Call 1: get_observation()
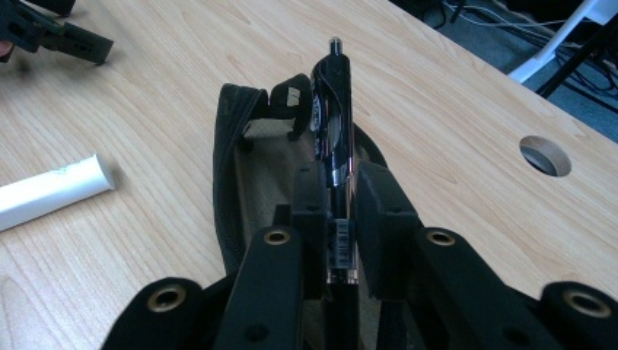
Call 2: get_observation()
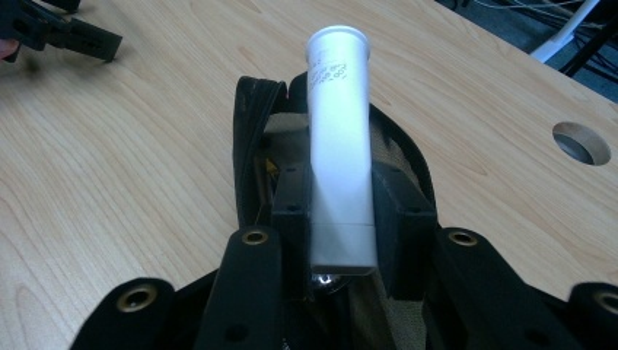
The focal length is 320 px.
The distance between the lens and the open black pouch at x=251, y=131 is 15.5cm.
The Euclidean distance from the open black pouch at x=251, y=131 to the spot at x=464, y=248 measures 11.4cm.
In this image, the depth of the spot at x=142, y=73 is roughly 27.4cm.
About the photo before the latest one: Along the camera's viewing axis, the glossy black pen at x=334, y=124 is 12.0cm out.
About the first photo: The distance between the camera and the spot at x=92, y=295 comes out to 18.4cm.
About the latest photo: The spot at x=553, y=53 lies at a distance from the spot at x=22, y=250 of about 179.0cm.
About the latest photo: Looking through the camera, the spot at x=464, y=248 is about 6.5cm away.
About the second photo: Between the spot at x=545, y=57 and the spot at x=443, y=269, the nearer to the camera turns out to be the spot at x=443, y=269.
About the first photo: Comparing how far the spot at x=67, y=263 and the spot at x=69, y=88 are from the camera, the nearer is the spot at x=67, y=263.
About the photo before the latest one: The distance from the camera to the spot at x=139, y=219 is 21.3cm.
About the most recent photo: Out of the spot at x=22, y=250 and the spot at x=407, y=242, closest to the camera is the spot at x=407, y=242.
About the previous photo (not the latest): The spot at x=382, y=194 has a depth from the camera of 8.4cm.
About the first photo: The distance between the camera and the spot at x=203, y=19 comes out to 34.8cm.
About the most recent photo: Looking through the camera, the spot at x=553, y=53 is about 135.9cm away.
